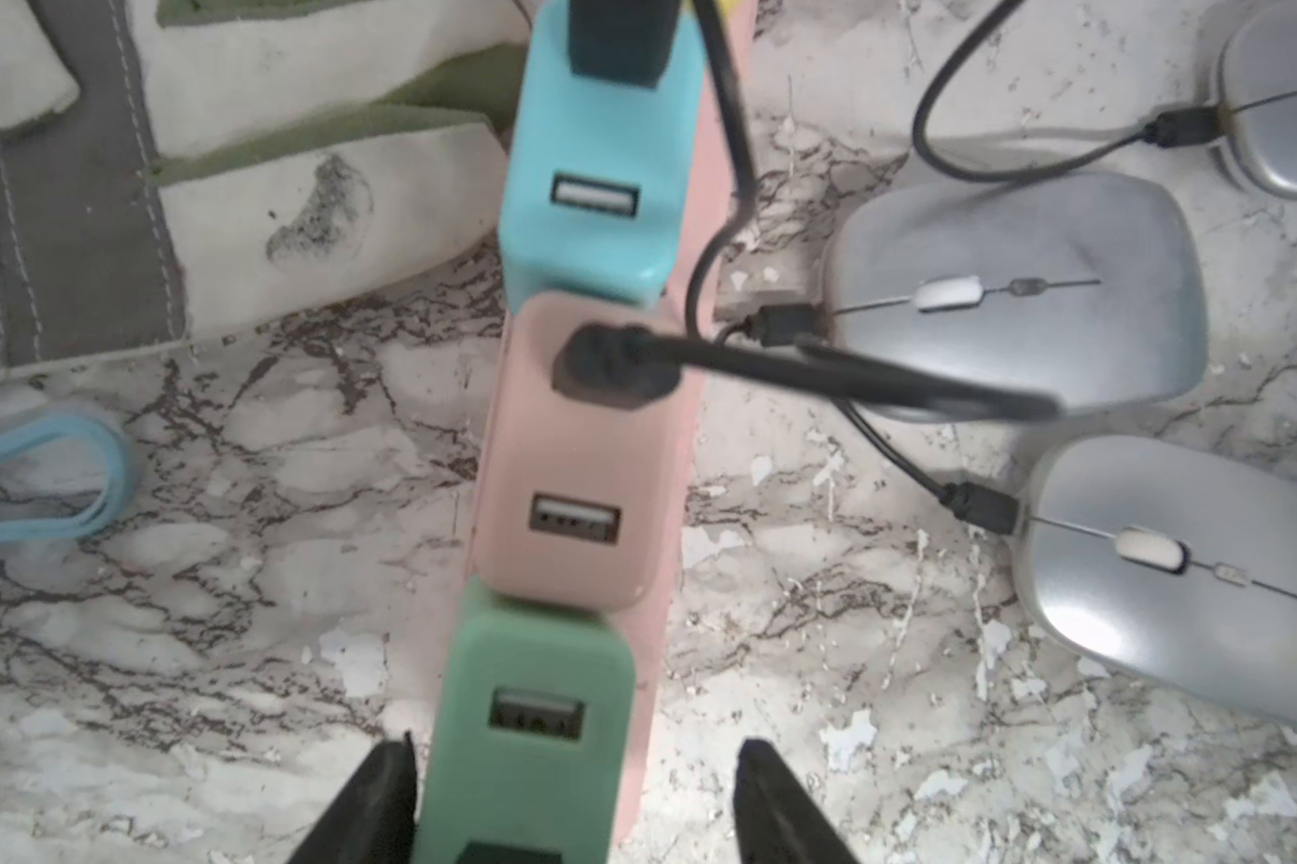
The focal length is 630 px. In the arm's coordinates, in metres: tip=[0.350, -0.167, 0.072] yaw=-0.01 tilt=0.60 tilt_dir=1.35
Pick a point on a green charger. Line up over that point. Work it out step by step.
Green charger: at (530, 710)
Going straight down, the gripper lands at: (563, 764)
Gap right in the image ~ -0.006 m
Gap up in the image ~ 0.012 m
Image right, in the arm's axes = (cos(yaw), sin(yaw)) = (cos(-0.01), sin(-0.01)) = (1.000, -0.010)
Image up, in the arm's axes = (-sin(yaw), cos(yaw)) = (0.010, 1.000)
Move = gap right * image right + gap up * image up = -0.006 * (1.000, -0.010) + 0.012 * (0.010, 1.000) = (-0.006, 0.012) m
Target = tip + move = (0.350, -0.167) + (-0.006, 0.012) = (0.344, -0.155) m
Distance to move = sqrt((-0.006)**2 + 0.012**2) = 0.013 m
Lined up to begin with (within 0.02 m)? 0.013 < 0.02, so yes
